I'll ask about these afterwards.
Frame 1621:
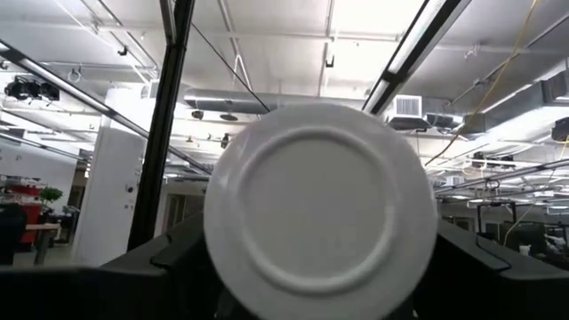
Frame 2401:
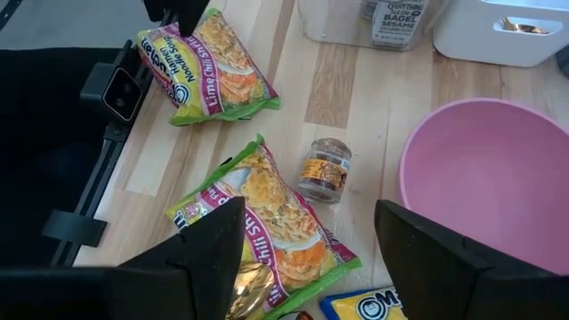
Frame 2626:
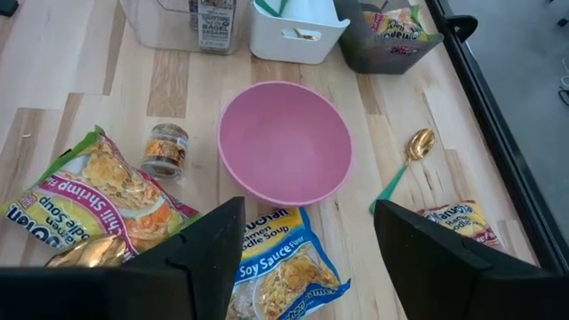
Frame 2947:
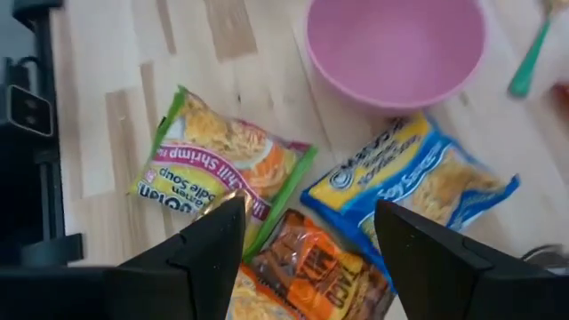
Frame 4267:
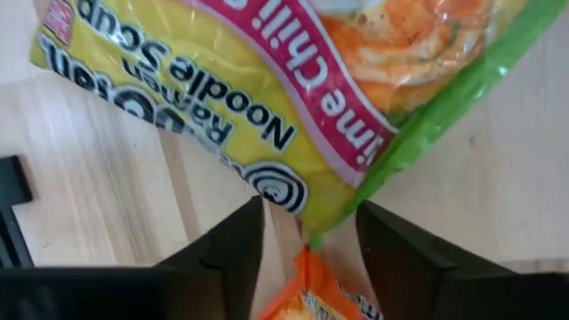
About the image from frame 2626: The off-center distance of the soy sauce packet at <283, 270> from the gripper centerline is 12 millimetres to the left.
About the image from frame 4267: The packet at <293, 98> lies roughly 47 millimetres from the fingertips.
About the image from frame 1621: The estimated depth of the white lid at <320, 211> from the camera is 60 millimetres.
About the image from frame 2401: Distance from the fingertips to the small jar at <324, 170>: 146 millimetres.
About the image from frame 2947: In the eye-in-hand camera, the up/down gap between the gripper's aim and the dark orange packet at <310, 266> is 109 millimetres down.
